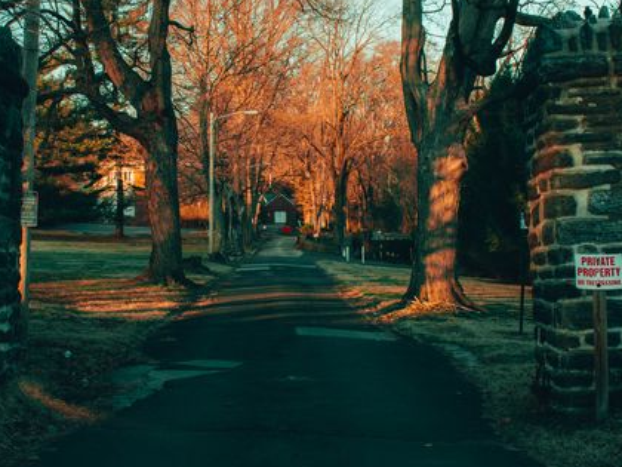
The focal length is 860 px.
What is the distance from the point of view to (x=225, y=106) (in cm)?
4311

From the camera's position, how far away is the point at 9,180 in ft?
28.7

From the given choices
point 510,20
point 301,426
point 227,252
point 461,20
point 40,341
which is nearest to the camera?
point 301,426

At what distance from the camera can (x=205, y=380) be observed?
10383 mm

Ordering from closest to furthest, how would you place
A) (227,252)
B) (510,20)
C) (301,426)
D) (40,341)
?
(301,426)
(40,341)
(510,20)
(227,252)

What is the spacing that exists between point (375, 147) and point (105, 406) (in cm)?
5304

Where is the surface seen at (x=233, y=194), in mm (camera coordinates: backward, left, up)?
(-58147, 5249, 2598)

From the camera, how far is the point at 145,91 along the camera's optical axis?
22664 millimetres

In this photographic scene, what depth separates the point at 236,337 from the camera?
14541 mm

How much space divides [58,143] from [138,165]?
9.71 meters

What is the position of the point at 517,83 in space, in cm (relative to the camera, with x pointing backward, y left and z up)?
(-959, -228, 165)

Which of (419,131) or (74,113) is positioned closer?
(419,131)

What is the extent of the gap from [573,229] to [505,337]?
22.3ft

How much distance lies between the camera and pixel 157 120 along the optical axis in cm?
2338

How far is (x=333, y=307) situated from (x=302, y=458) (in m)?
14.0

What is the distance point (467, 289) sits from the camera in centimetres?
2775

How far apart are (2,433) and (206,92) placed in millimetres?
32668

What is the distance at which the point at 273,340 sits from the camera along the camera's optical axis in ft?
46.5

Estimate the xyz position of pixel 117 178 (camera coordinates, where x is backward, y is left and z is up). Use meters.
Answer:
(-70.08, 15.77, 4.47)

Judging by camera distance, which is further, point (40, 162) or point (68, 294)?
point (40, 162)

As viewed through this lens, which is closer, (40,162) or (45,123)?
(45,123)

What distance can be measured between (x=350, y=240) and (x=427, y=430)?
48.0 m

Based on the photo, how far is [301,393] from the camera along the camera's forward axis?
31.4 feet
